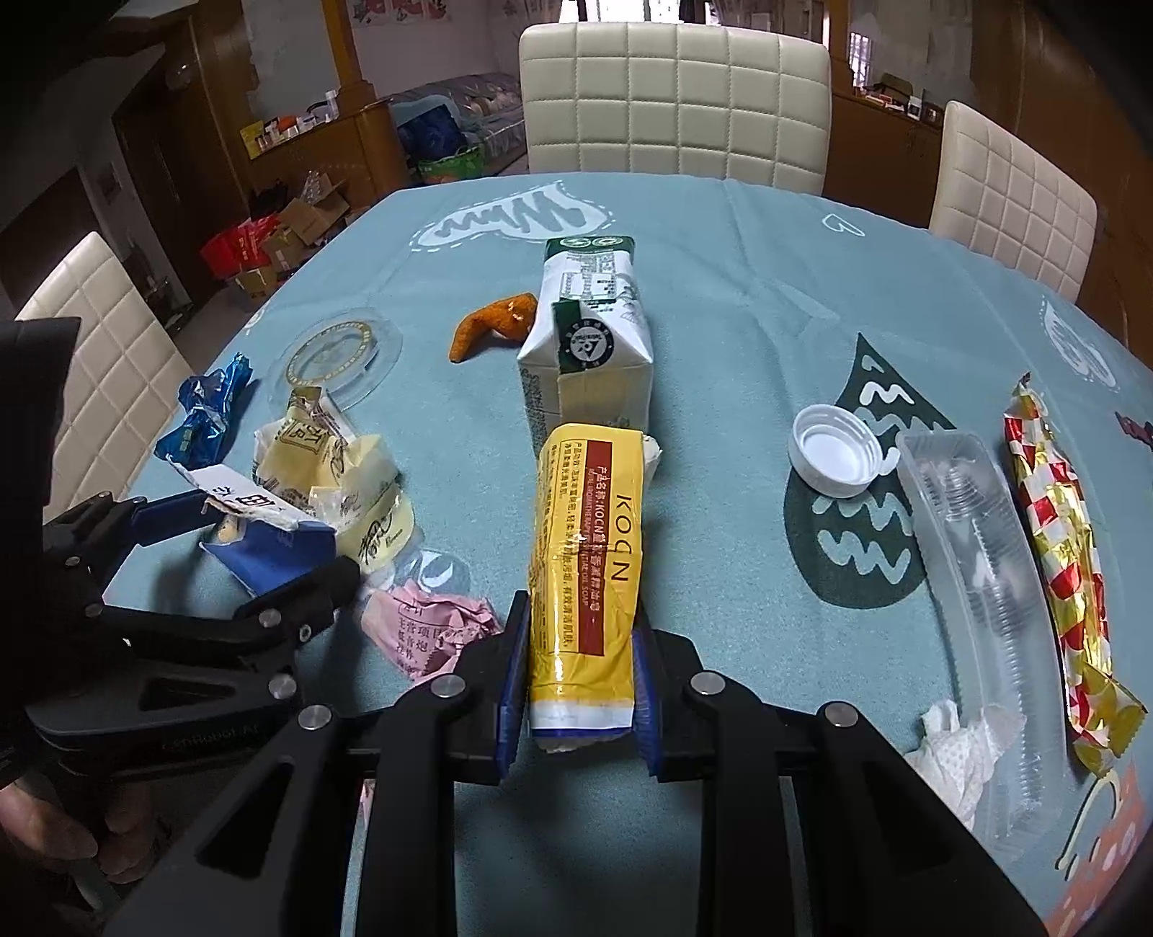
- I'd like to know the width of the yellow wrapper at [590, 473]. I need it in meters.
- 0.025m
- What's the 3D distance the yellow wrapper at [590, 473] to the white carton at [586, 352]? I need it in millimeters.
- 33mm
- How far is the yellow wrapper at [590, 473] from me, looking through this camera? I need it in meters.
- 0.114m
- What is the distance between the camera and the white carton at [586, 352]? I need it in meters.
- 0.116m
